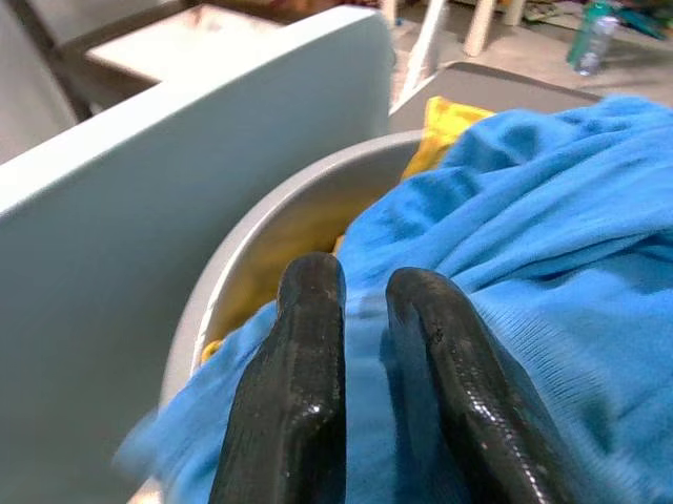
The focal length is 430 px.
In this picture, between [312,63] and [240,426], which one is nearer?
[240,426]

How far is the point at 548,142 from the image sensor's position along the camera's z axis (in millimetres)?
206

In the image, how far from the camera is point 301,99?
0.952ft

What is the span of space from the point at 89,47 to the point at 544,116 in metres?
0.859

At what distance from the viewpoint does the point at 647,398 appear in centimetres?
9.4

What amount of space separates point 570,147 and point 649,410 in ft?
0.394

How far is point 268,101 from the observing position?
0.269m

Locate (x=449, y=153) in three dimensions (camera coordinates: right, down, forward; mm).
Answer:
(64, -56, 244)

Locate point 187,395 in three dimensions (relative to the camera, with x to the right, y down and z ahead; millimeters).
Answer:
(-47, 46, 132)

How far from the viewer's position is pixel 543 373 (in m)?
0.095

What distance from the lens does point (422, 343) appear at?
73 mm

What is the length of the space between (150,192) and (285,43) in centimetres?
12.8

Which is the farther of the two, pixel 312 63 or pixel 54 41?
pixel 54 41

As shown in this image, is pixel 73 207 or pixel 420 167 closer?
pixel 73 207

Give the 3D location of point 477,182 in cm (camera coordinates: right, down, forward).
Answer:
(6.6, -3.3, 20.1)

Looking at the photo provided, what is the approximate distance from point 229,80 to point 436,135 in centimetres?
13.4

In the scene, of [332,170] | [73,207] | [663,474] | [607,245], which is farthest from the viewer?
[332,170]

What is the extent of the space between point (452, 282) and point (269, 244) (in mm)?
178

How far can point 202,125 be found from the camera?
9.34 inches

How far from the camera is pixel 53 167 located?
186 mm

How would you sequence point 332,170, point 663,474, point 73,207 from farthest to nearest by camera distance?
point 332,170, point 73,207, point 663,474

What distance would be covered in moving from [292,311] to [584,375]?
6.8 centimetres

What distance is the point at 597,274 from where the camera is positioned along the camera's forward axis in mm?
130
